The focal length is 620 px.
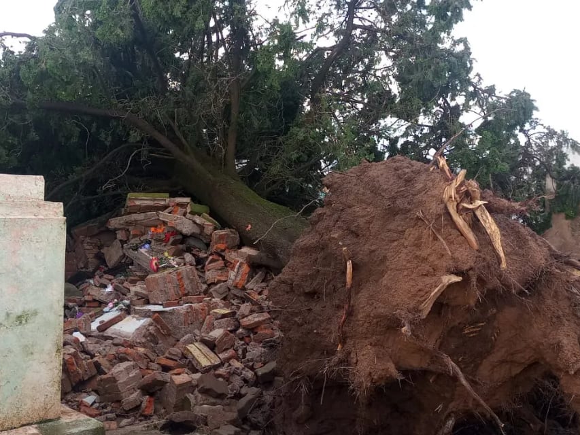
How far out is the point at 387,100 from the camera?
10.9 meters

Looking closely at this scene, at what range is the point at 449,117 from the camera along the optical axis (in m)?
10.8

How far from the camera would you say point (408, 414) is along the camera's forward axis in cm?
547

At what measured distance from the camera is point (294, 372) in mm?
5813

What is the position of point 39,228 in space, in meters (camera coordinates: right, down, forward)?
(-1.91, 0.09, 4.63)

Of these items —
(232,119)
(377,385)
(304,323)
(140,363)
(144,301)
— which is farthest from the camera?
(232,119)

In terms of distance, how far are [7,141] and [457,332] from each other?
8397mm

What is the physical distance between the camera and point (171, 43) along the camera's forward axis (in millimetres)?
10527

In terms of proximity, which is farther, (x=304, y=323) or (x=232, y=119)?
(x=232, y=119)

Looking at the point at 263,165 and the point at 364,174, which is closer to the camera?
the point at 364,174

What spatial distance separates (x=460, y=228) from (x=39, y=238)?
10.6 feet

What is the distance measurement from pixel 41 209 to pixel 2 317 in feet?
2.83

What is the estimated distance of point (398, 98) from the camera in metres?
10.9

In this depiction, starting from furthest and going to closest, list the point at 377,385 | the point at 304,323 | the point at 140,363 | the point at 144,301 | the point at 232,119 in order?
the point at 232,119, the point at 144,301, the point at 140,363, the point at 304,323, the point at 377,385

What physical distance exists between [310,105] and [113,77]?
354 centimetres

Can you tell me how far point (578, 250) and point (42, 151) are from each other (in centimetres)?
1095

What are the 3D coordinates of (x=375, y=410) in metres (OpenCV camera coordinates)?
(0.75, 1.70, 5.47)

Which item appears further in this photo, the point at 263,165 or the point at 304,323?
the point at 263,165

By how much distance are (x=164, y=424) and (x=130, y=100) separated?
672 centimetres

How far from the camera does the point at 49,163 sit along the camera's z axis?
1211 centimetres

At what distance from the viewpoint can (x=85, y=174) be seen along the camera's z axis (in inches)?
445

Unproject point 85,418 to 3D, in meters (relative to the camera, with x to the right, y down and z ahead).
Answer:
(-1.65, 1.62, 4.91)

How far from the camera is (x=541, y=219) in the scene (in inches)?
503
